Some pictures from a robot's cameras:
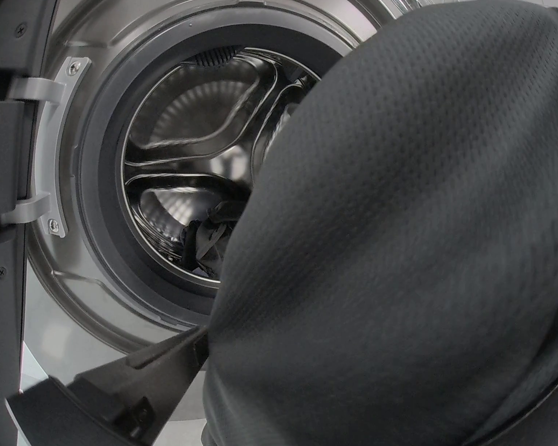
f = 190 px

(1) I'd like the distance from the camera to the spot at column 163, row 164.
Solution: 35.4 centimetres
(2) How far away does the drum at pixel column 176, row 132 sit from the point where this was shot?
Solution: 34.0 centimetres
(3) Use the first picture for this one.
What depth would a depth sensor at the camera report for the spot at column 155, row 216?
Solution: 38.9 centimetres
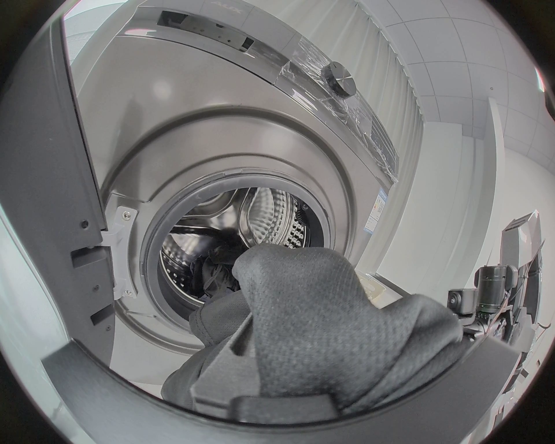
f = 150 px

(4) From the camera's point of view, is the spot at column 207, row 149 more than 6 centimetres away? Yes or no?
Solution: yes
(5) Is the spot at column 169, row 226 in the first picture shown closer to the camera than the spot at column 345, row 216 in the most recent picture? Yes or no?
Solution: no
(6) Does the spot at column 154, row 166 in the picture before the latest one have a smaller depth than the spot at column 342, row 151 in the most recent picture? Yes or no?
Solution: no
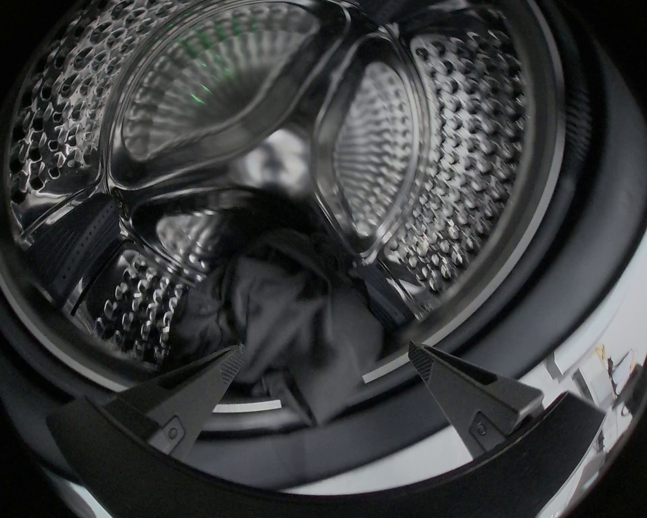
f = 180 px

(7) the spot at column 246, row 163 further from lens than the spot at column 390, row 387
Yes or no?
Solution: yes
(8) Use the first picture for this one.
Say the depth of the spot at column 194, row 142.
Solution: 35.4 centimetres
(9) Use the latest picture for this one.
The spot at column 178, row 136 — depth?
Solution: 13.9 centimetres
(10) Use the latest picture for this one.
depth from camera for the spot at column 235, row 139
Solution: 16.0 centimetres
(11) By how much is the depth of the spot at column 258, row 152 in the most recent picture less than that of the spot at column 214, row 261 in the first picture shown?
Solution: 10.3 centimetres
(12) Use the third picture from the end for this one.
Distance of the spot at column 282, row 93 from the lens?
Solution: 38.8 centimetres
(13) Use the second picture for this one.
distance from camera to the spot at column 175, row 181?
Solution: 13.7 centimetres
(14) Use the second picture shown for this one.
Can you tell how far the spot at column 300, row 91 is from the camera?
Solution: 14.6 centimetres
